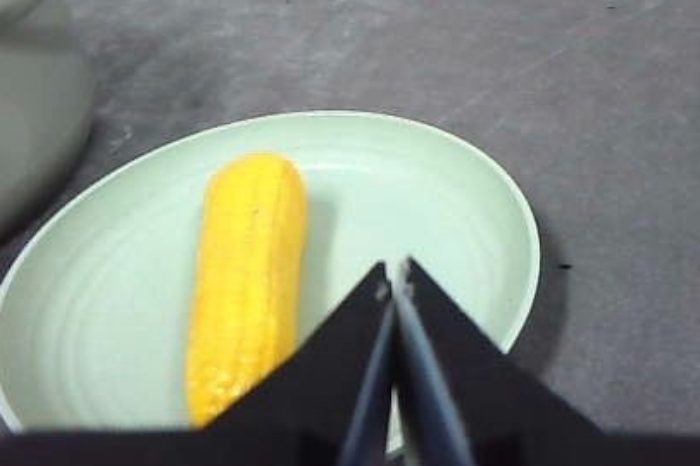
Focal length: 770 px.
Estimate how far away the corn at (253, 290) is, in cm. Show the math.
True size ≈ 3.5 cm
Endpoints: (197, 284), (296, 295)
Apparent size = √((296 - 197)² + (295 - 284)²) = 100 px
Depth = focal length · true size / apparent size = 770 · 3.5 / 100 = 26.9 cm
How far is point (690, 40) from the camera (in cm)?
45.7
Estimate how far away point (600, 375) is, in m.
0.266
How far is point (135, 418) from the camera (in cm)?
26.3
